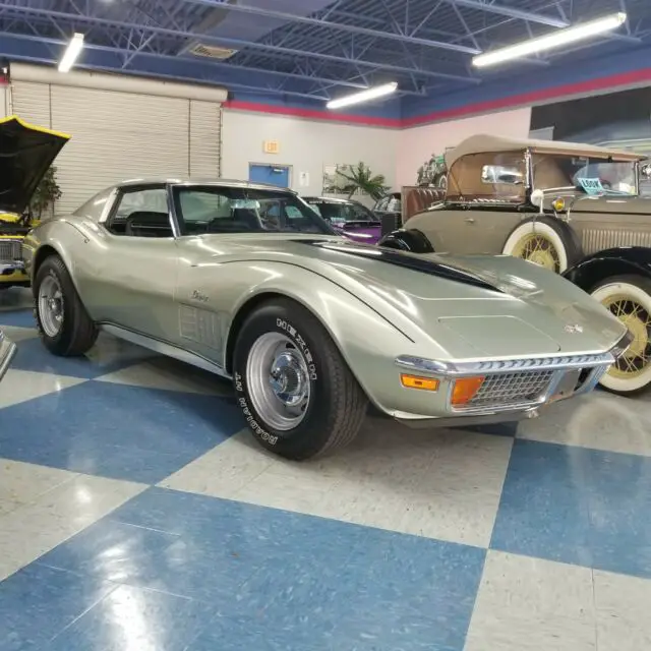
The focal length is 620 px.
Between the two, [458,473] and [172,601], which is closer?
[172,601]

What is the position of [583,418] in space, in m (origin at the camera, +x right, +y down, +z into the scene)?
(1.47, 0.53, 3.53)

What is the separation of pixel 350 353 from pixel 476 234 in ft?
12.0

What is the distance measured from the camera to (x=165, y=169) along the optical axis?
15633mm

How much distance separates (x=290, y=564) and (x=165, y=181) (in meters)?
2.57

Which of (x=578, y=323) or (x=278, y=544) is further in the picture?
(x=578, y=323)

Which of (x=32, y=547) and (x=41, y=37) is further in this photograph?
(x=41, y=37)

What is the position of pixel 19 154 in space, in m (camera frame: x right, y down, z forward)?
(-2.82, -1.58, 5.71)

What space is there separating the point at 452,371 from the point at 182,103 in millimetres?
15010

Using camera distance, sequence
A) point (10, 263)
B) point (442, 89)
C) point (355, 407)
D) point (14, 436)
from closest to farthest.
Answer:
point (355, 407) → point (14, 436) → point (10, 263) → point (442, 89)

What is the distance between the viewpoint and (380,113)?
18156 millimetres

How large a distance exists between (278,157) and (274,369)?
15.0 metres

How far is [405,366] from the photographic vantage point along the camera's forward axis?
2189mm

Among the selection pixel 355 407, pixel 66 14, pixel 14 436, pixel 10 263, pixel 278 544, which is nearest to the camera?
pixel 278 544

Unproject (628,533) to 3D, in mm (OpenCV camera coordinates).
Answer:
(1085, 746, 2219)

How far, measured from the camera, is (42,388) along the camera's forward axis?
146 inches

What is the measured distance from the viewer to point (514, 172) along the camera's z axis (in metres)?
5.61

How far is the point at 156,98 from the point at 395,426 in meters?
14.2

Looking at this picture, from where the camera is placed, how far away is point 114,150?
1504 centimetres

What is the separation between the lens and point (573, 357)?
246 cm

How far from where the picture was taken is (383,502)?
7.88 feet

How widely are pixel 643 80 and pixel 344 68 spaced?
711 centimetres

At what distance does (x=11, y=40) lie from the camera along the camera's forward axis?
1364 cm
